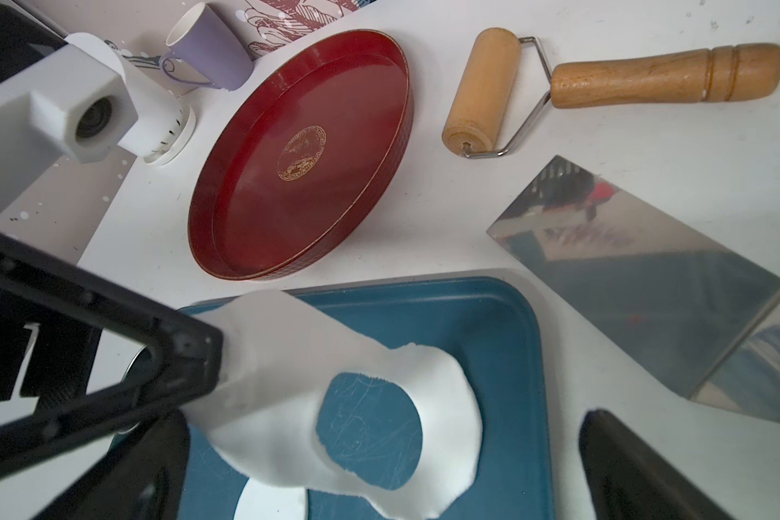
### Suppose the picture is rotated 360 degrees. Which side of the gripper would the wooden rolling pin then be on, left or right?
right

### Which side of the wooden rolling pin is its near side to the gripper, left or right, as the camera sees it?
left

